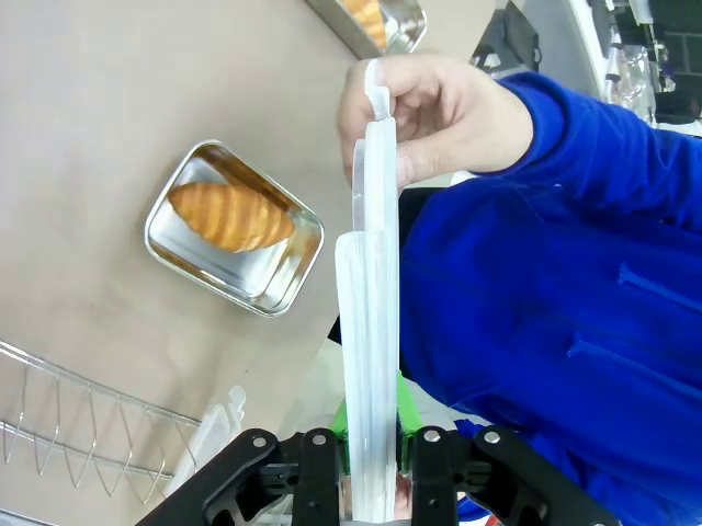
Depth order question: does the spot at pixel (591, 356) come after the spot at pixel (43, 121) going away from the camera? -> Yes.
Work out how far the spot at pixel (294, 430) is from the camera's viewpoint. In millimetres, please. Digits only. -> 1675
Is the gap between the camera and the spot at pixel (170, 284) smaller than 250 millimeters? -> No.
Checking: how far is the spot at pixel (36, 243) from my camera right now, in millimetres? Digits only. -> 295
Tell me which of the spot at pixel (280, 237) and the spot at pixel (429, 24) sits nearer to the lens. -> spot at pixel (280, 237)
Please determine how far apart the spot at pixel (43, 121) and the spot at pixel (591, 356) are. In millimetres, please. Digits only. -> 595
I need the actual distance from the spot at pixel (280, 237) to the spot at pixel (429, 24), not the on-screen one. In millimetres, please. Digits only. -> 458
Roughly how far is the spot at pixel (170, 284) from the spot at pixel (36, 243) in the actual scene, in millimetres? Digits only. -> 153
